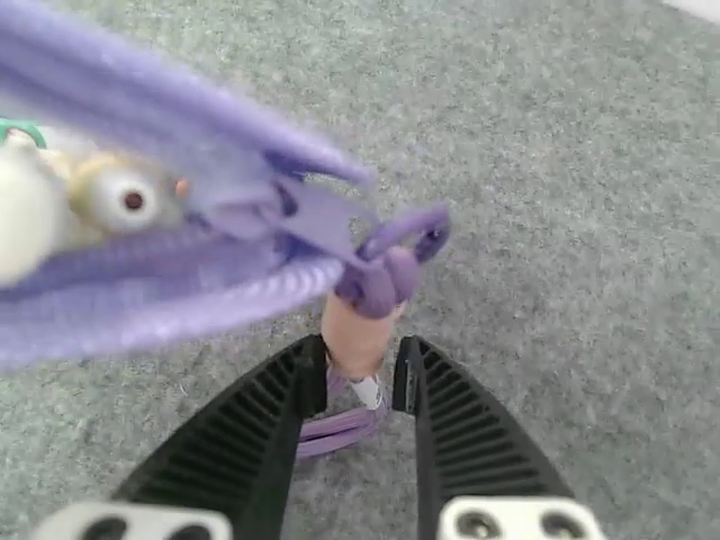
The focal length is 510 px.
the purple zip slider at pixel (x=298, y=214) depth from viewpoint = 0.067 m
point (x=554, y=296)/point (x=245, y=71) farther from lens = Point (x=245, y=71)
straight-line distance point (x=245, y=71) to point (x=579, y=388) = 0.227 m
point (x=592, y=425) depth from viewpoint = 0.205 m
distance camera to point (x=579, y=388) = 0.211 m
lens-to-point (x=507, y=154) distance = 0.256 m
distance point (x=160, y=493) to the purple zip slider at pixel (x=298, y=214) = 0.048 m
